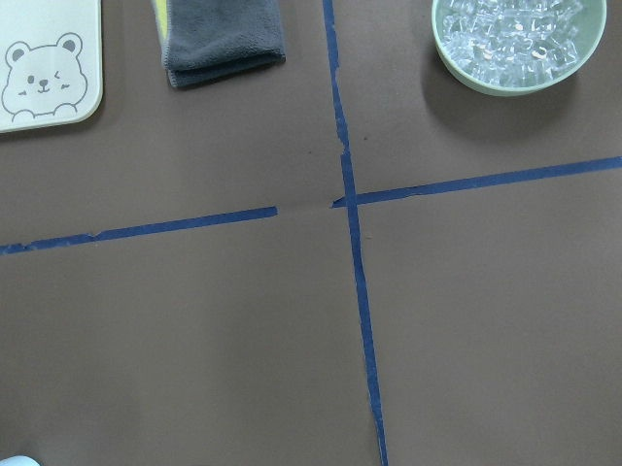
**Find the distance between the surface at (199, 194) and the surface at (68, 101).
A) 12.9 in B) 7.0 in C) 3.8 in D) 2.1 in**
B

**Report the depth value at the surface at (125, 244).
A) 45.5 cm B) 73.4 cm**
A

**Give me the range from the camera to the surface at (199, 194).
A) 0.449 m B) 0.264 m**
A

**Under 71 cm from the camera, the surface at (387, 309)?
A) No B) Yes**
B

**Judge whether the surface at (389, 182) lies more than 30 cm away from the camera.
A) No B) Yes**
B

